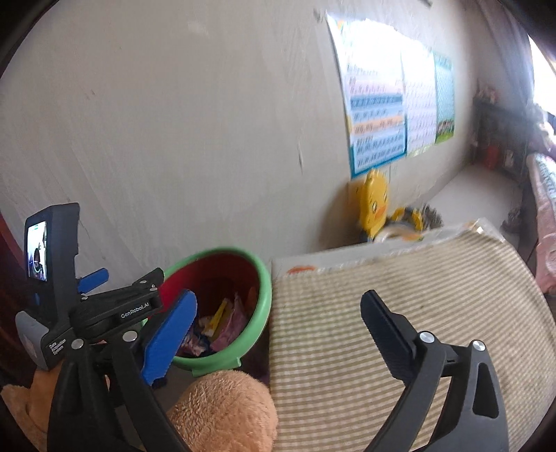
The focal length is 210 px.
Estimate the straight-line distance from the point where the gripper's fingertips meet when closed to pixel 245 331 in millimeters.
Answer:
169

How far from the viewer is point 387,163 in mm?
762

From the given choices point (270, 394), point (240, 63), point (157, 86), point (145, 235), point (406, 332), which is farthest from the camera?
point (145, 235)

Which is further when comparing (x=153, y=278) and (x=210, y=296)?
(x=210, y=296)

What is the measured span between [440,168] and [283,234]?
3.988 feet

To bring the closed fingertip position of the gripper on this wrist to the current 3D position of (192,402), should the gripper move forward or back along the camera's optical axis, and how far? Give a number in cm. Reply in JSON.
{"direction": "forward", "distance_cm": 3.5}

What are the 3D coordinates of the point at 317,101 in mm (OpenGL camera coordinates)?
(108, 364, -496)

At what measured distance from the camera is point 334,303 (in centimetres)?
30.4

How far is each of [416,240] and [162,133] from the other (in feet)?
1.842

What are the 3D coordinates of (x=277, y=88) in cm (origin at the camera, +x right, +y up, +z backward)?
(-0.3, 35.5, -43.1)

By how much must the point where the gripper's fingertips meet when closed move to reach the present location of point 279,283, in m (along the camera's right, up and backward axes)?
(0.002, -0.046, -0.226)

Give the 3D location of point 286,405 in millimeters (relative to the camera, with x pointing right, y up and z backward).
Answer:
(10, -208, -200)

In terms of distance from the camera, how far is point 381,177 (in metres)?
0.686

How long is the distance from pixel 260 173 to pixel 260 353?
0.414 m

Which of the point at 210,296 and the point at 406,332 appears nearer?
the point at 406,332

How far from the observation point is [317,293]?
0.324 meters

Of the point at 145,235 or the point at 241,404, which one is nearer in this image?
the point at 241,404

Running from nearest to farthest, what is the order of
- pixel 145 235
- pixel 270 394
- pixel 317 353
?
pixel 270 394 → pixel 317 353 → pixel 145 235

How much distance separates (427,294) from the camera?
268 millimetres

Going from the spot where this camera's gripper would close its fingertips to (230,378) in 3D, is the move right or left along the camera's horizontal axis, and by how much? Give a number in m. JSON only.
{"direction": "left", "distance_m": 0.059}

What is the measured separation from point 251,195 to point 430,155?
106.7 centimetres

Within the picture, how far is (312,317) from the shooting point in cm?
29.4

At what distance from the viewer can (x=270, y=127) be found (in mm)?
479

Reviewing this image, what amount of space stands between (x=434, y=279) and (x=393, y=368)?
29.8 centimetres

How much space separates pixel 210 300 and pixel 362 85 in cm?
77.3

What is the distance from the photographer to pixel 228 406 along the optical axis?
0.166m

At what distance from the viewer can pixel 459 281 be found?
260mm
